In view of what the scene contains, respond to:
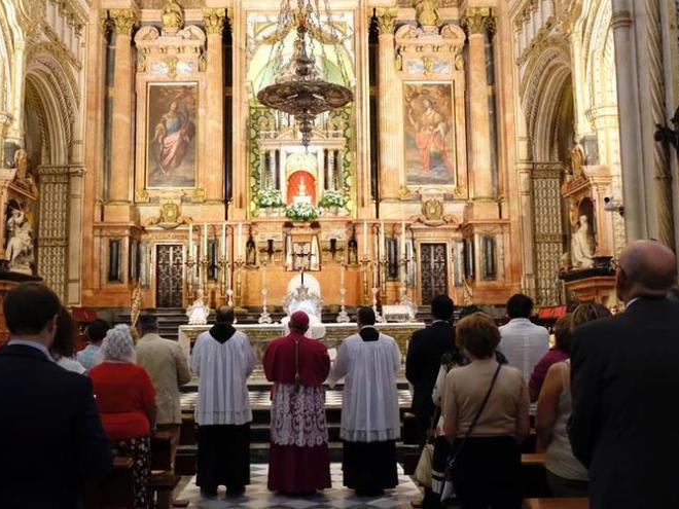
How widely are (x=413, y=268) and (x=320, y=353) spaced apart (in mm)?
13377

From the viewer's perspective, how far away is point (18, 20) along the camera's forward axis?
15830mm

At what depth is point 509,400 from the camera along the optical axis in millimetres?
4226

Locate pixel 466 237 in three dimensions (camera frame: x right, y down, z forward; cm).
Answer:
(329, -45, 2080)

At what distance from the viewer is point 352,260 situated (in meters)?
20.2

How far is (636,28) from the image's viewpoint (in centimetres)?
1109

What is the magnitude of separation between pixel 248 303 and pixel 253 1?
8.26 meters

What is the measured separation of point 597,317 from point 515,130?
16457 millimetres

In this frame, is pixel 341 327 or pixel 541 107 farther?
pixel 541 107

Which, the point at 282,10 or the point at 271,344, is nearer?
the point at 271,344

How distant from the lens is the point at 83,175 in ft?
64.2

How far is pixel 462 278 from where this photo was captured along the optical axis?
808 inches

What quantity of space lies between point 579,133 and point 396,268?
5995mm

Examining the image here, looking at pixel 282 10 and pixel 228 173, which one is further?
pixel 228 173

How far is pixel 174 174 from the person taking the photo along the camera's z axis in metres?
20.9

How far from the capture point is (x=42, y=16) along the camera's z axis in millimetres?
17068

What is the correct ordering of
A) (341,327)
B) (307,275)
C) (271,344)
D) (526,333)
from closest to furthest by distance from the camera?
(526,333) < (271,344) < (341,327) < (307,275)

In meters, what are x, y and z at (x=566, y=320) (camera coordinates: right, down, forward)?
(1.32, 0.38, 4.70)

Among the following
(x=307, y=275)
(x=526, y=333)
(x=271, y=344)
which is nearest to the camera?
(x=526, y=333)

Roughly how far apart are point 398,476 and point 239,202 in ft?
43.1

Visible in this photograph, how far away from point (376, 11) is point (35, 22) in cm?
903

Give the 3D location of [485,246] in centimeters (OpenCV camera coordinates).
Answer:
(368, -21, 2031)

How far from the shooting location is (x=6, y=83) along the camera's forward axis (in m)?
15.5
